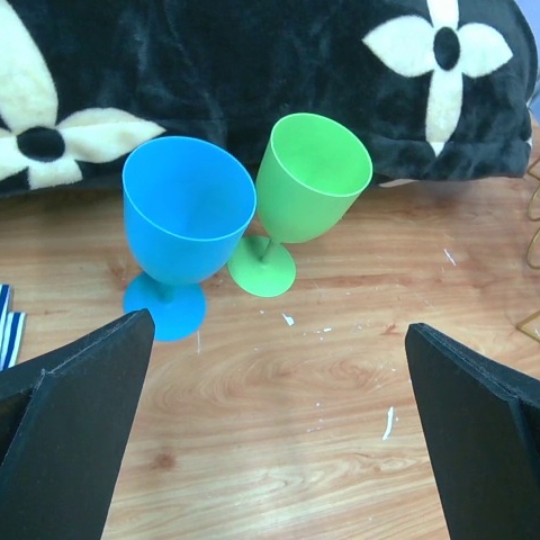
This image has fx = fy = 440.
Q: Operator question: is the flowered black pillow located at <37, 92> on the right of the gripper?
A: No.
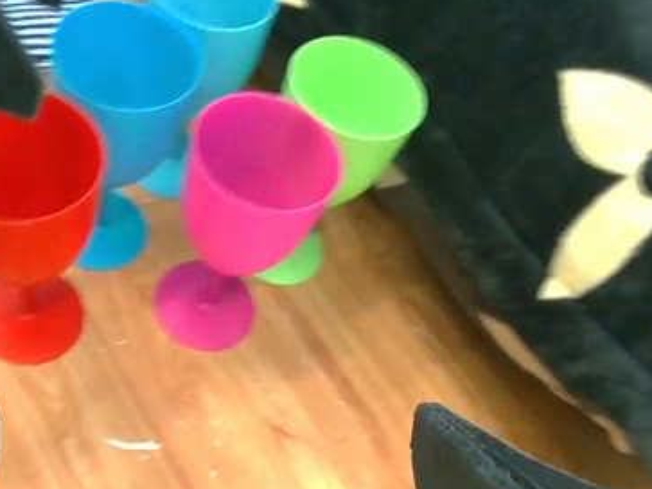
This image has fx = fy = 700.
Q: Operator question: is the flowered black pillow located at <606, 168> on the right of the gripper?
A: Yes.
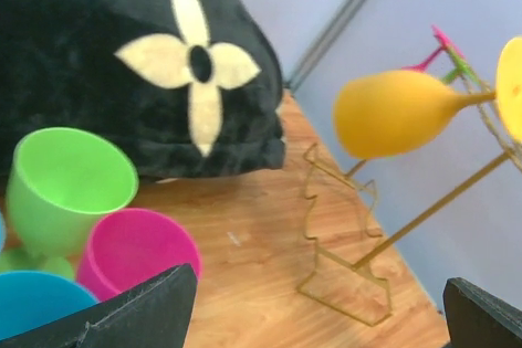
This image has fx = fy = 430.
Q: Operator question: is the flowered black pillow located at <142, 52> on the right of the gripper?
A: No.
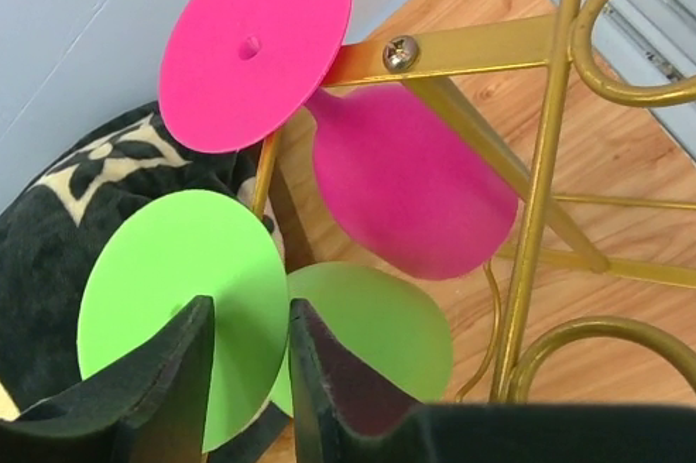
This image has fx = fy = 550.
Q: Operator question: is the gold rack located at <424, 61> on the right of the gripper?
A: Yes.
